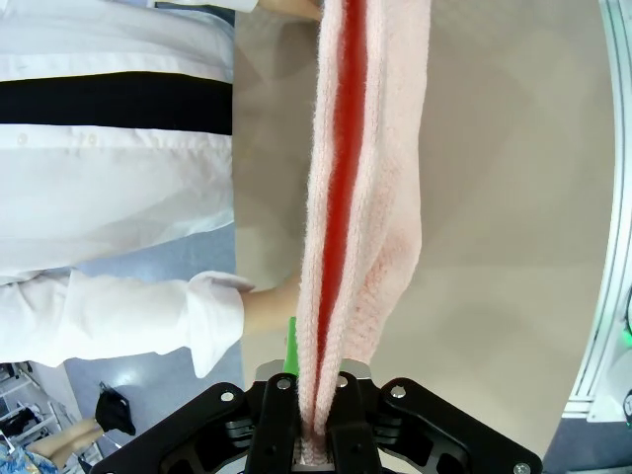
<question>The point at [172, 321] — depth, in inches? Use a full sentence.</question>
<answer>The distance from the camera to the point at [172, 321] is 16.2 in.</answer>
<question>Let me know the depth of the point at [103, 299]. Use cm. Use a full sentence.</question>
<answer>From the viewpoint of this photo, the point at [103, 299] is 38.7 cm away.</answer>
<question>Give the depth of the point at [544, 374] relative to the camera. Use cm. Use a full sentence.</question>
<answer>From the viewpoint of this photo, the point at [544, 374] is 45.6 cm away.</answer>
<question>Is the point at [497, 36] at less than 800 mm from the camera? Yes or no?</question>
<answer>Yes.</answer>
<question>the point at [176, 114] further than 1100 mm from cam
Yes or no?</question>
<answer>No.</answer>
